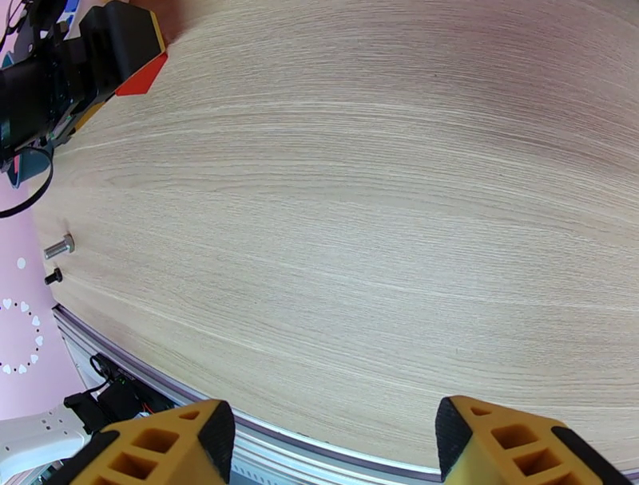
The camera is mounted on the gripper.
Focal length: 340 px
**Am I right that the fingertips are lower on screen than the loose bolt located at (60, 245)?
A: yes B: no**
A

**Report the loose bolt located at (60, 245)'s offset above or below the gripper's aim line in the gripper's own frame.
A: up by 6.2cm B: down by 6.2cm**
B

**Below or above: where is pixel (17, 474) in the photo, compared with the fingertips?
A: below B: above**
A

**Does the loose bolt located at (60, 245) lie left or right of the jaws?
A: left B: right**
A

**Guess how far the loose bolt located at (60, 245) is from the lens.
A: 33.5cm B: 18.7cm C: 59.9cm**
A

